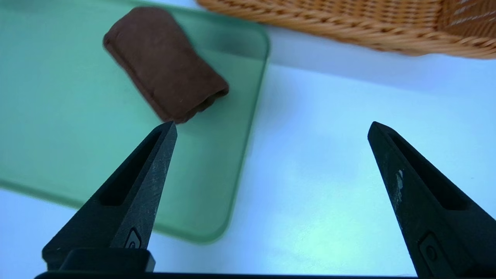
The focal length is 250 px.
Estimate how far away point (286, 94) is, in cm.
30.0
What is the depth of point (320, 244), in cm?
28.5
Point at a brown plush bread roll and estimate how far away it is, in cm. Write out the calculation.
Pixel: (179, 84)
Edge pixels: (136, 86), (190, 43)
Span in the image = √((190 − 136)² + (86 − 43)²) = 69 px
True span ≈ 7.1 cm
Depth = focal length × true span / span in the image = 250 × 7.1 / 69 = 25.7 cm
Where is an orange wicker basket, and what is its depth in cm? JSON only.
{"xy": [338, 16], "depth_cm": 21.1}
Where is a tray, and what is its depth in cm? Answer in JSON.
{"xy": [78, 117], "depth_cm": 31.8}
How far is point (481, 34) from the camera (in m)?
0.223
